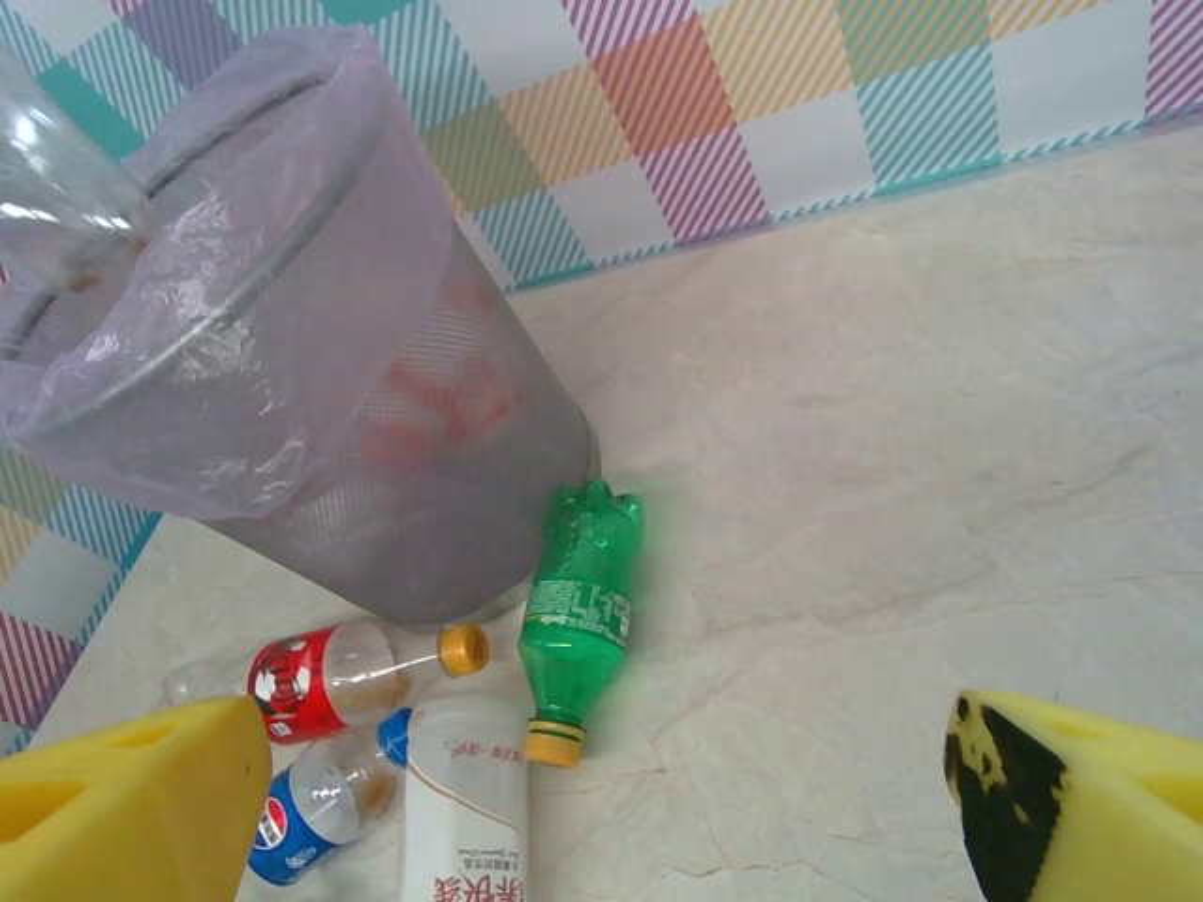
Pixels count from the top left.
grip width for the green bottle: 59 millimeters
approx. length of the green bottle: 162 millimeters
